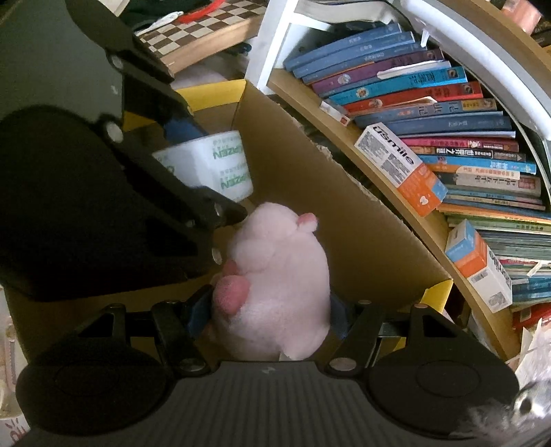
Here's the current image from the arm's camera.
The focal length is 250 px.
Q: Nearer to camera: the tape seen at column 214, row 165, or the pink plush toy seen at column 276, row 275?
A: The pink plush toy is closer to the camera.
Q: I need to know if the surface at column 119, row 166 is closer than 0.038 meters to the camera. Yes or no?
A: No
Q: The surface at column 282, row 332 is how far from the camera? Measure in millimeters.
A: 102 millimeters or so.
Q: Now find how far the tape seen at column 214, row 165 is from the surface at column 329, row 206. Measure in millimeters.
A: Approximately 96 millimeters.
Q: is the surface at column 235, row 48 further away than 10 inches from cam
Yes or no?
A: Yes
